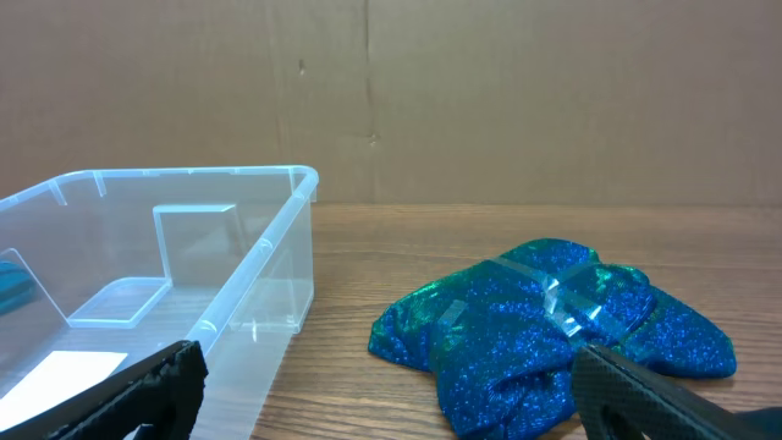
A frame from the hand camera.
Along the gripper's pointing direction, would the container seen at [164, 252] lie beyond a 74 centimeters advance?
nope
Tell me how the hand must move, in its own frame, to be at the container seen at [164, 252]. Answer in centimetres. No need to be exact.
left: 25 centimeters, down: 15 centimeters and forward: 31 centimeters
